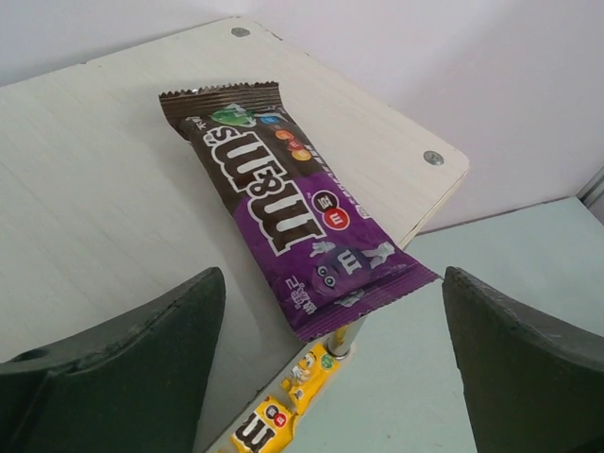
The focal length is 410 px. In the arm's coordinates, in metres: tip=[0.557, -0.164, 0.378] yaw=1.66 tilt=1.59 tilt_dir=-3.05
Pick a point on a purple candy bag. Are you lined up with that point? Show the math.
Purple candy bag: pixel (337, 269)
Going straight down, the gripper lands at: (332, 280)
Error right in the picture ≈ 0.002 m
Error up in the picture ≈ 0.006 m
Picture right, in the arm's axes = (cos(yaw), sin(yaw)) = (cos(1.66), sin(1.66)) = (-0.089, 0.996)
Picture up, in the arm's axes = (-sin(yaw), cos(yaw)) = (-0.996, -0.089)
Move = error right × picture right + error up × picture up = 0.002 × (-0.089, 0.996) + 0.006 × (-0.996, -0.089) = (-0.006, 0.001) m
Goal = tip + move = (0.557, -0.164) + (-0.006, 0.001) = (0.551, -0.163) m
Length of the move = √((-0.006)² + 0.001²) = 0.006 m
Lined up (within 0.02 m)? 0.006 < 0.02, so yes
